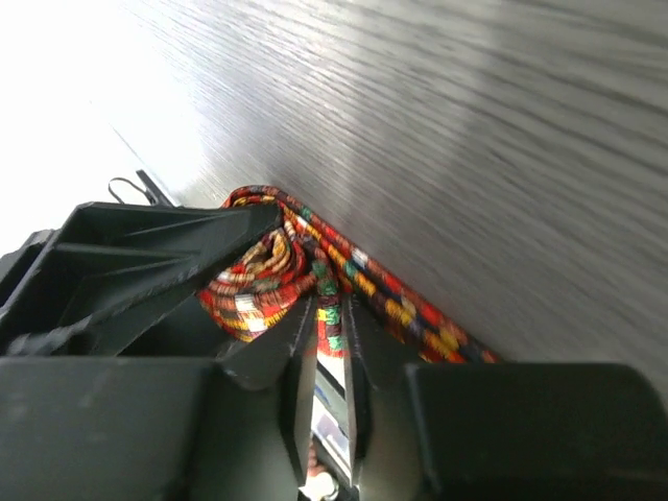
[request] Determine the axial distance between the fingertips and the woven strap @ (x=288, y=263). Tell me briefly.
[reply] I'd say 7 mm.
[request] Compute the lateral displacement of the woven strap @ (x=288, y=263) from the center of the fingertips. Tell me briefly.
[reply] Maybe 14 mm left.
